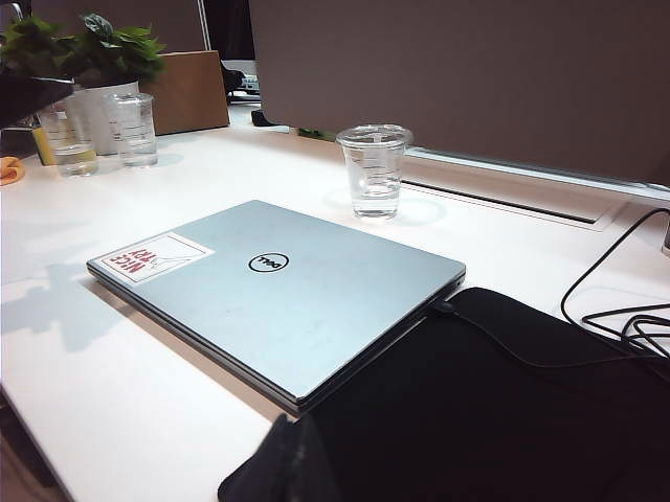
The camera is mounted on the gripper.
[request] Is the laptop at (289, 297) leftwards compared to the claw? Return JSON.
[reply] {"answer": true}
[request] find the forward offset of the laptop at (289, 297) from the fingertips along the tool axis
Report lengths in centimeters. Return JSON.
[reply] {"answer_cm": 27}
